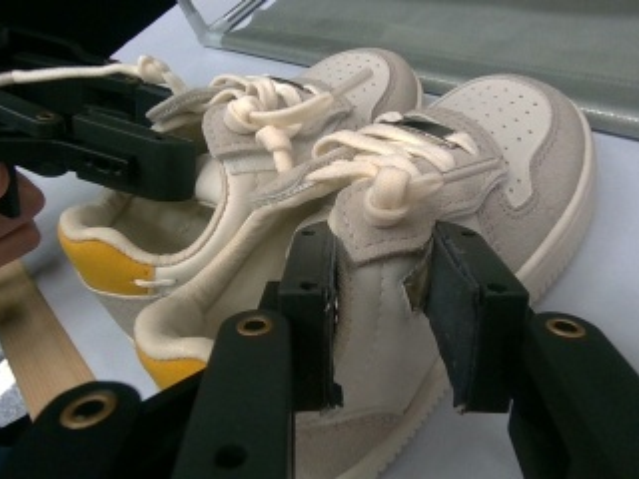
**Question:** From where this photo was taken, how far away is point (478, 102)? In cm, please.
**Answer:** 14.9 cm.

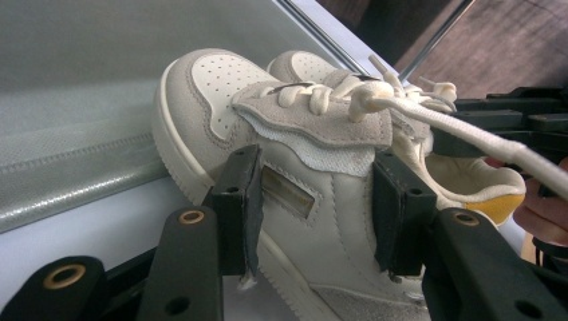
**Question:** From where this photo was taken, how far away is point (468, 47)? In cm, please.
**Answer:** 101.1 cm.

